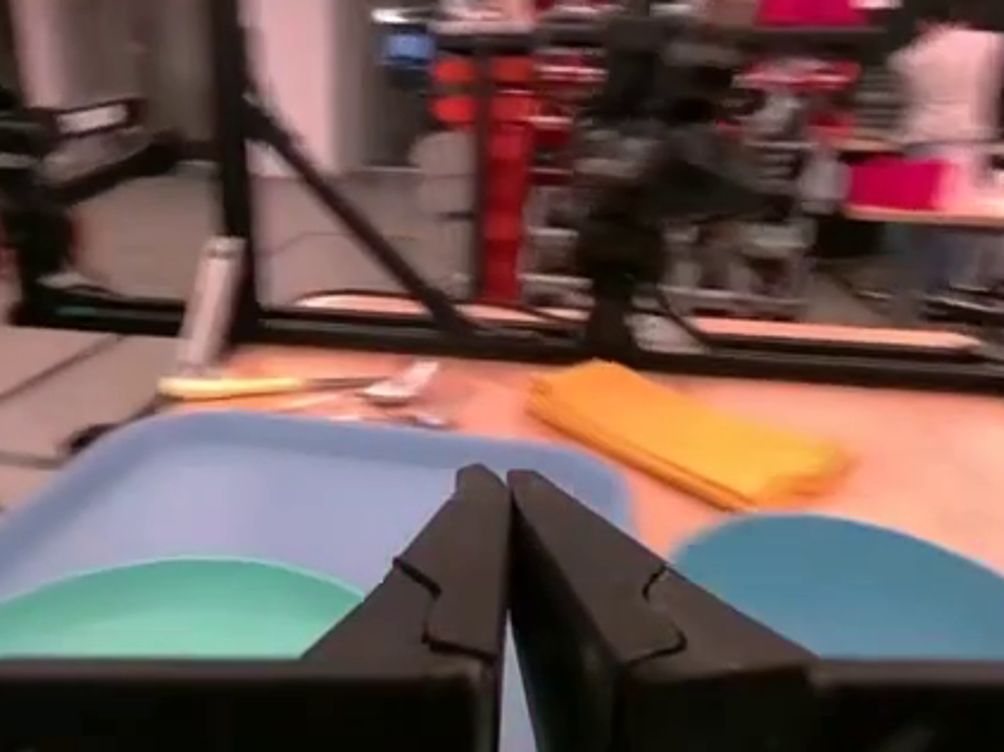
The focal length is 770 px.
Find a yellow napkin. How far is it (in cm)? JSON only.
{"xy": [745, 462], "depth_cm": 50.1}
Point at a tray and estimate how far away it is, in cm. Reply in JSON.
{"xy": [212, 484], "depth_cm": 48.7}
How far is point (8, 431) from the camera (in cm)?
218.3
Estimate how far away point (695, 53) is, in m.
0.513
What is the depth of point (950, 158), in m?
2.032
